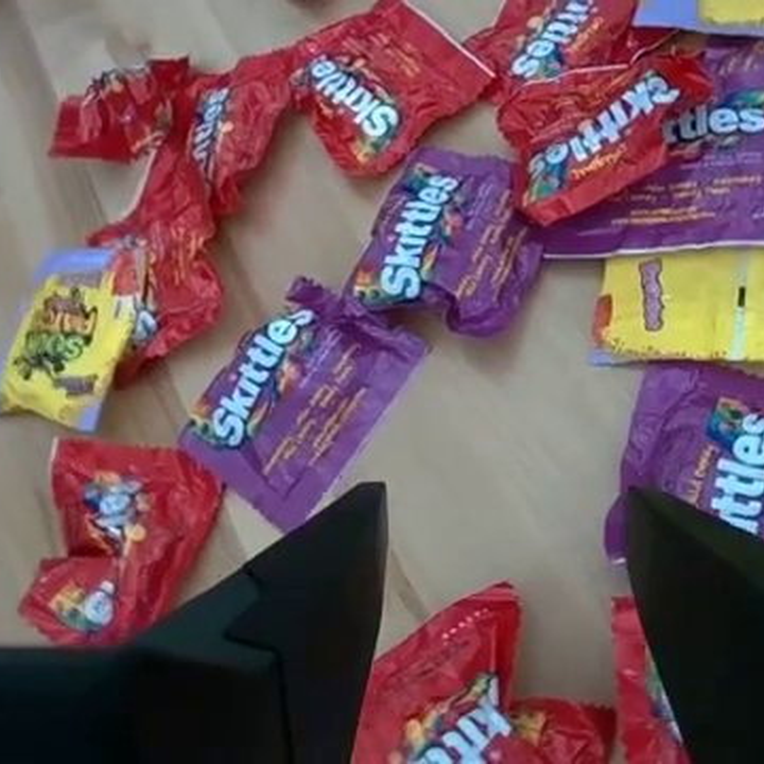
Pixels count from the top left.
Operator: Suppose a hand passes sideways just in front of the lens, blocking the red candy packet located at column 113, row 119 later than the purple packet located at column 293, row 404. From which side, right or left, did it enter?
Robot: right
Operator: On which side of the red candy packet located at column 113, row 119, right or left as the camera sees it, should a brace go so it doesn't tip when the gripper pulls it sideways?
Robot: right
